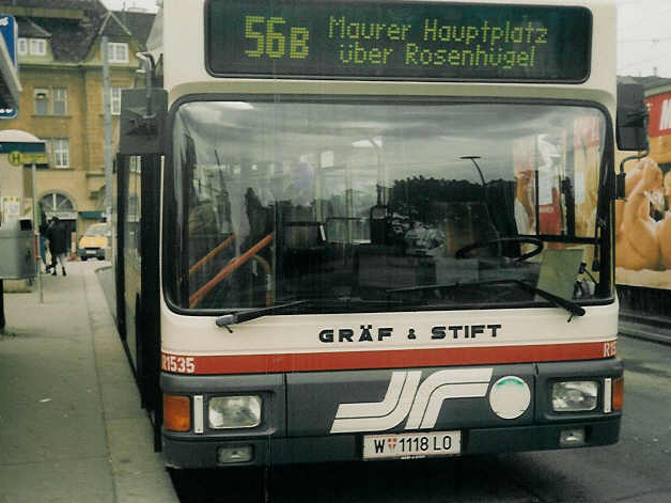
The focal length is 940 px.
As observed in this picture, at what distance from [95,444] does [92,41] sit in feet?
27.8

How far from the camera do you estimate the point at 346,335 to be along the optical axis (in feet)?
15.7

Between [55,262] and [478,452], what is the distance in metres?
21.7

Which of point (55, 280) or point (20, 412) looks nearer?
point (20, 412)

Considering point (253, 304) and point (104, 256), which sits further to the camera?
point (104, 256)

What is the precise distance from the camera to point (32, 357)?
35.0ft

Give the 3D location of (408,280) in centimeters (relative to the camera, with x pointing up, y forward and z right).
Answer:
(-15, 487, 38)

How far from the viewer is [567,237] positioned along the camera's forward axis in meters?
5.09

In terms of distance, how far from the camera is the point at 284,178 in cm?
472

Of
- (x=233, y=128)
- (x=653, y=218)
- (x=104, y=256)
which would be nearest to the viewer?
(x=233, y=128)

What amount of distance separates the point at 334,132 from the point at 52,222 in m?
22.5

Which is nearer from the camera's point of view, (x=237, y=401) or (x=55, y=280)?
(x=237, y=401)

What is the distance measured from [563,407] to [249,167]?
2.11 meters

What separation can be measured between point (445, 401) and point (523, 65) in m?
1.79

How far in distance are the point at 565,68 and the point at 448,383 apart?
1762 mm

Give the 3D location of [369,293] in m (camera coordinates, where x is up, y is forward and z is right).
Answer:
(-0.21, 4.82, 0.17)

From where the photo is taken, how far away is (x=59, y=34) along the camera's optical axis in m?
14.9

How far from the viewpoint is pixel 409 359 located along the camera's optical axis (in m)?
4.83

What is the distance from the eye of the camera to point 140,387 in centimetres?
735

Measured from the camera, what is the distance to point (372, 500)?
18.3 ft

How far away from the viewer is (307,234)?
4.74m

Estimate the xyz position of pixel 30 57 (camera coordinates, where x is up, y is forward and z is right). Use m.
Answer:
(3.57, 17.41, -5.60)

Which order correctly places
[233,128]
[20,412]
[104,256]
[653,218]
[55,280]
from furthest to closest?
[104,256]
[55,280]
[653,218]
[20,412]
[233,128]
